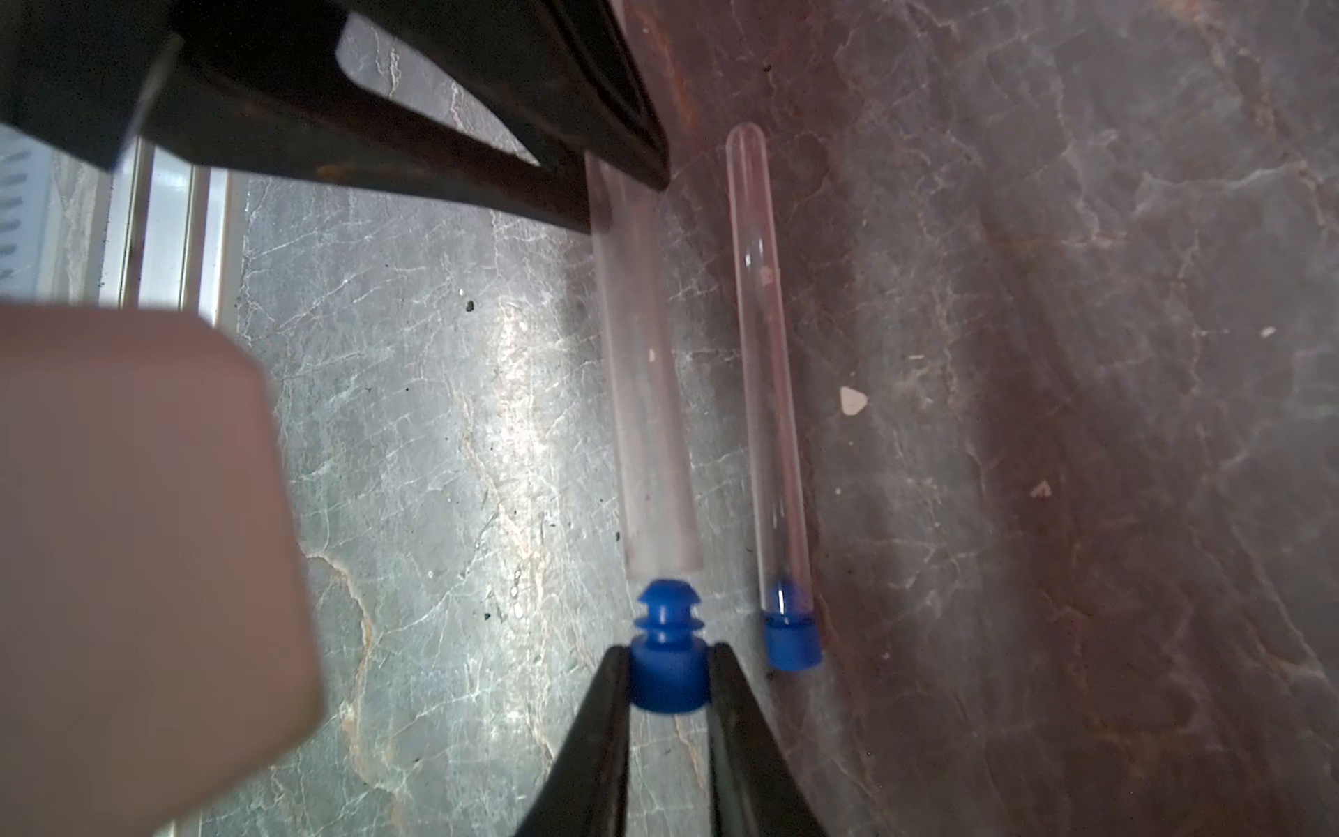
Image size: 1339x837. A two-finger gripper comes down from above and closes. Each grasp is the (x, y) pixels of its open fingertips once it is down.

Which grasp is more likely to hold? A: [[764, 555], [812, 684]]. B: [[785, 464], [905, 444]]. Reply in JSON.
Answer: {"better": "A", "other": "misses"}

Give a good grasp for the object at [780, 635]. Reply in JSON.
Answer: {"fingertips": [[725, 621], [849, 616]]}

